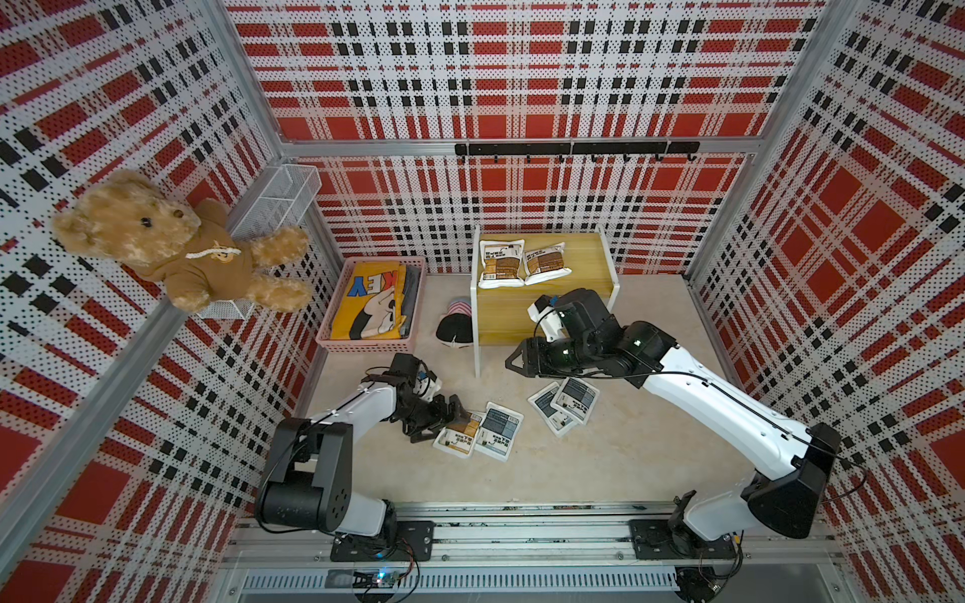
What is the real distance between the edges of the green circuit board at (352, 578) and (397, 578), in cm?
11.1
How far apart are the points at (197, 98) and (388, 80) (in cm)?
35.9
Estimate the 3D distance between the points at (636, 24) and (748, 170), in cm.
47.5
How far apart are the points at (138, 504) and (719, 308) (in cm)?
139.6
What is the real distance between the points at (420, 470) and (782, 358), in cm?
89.8
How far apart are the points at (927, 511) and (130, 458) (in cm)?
124.6
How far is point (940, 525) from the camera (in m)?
0.572
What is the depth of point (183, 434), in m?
0.649
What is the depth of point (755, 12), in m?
0.729
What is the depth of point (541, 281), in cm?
74.1
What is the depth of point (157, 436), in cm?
60.1
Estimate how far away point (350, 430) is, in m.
0.468
